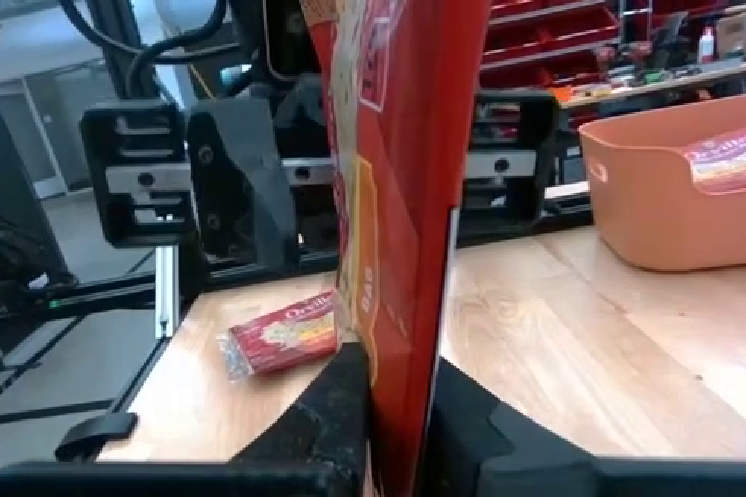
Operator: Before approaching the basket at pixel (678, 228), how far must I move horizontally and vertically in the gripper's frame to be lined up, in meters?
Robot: 0.283 meters right, then 0.051 meters down
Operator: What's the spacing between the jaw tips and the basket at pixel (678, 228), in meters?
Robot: 0.417 meters
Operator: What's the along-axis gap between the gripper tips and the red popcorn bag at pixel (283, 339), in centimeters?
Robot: 28.5 centimeters
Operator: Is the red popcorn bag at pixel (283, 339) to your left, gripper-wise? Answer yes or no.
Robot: Yes
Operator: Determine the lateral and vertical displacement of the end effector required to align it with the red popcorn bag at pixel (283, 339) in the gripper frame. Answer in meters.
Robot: 0.049 meters left, then 0.146 meters down
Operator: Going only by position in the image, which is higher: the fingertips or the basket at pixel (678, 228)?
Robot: The basket at pixel (678, 228)
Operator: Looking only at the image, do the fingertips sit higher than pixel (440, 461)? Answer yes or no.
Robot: Yes
